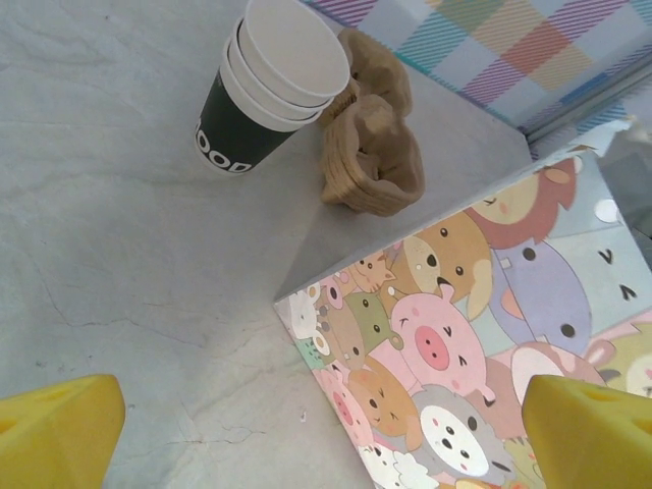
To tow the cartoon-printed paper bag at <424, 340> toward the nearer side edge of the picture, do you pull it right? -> Yes.
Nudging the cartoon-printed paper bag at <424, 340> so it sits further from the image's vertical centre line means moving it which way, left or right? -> Right.
